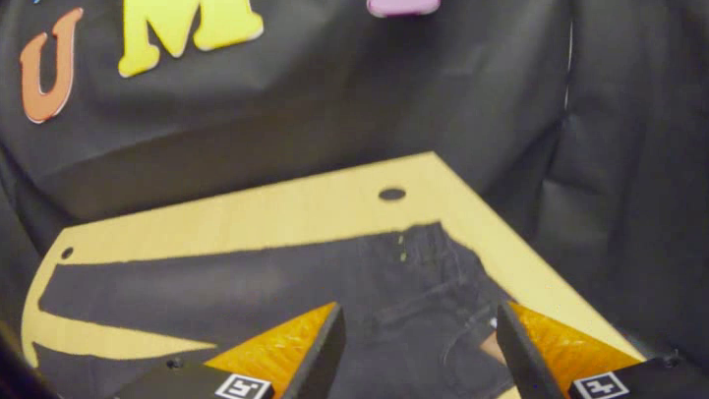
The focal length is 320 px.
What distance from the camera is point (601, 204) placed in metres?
0.672

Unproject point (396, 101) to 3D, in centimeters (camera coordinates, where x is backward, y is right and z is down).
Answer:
(-61.3, 8.2, -22.8)

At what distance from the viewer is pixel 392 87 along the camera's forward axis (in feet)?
1.944

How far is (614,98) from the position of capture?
502mm

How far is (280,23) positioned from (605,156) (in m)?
0.818

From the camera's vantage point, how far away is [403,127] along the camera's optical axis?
65.3 centimetres

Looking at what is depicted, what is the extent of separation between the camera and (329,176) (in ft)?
2.323

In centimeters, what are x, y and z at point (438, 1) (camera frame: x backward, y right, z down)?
(-48.4, 14.2, -43.9)

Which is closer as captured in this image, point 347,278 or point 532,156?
point 347,278

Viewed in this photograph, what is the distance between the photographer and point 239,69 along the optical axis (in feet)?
1.705

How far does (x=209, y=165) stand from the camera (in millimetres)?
627

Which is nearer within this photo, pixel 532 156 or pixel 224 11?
pixel 224 11

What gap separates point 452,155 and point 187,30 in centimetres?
66.7

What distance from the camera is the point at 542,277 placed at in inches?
13.10

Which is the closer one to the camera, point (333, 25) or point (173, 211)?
point (333, 25)

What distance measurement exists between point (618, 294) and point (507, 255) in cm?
68.3

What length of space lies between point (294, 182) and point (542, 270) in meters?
0.540
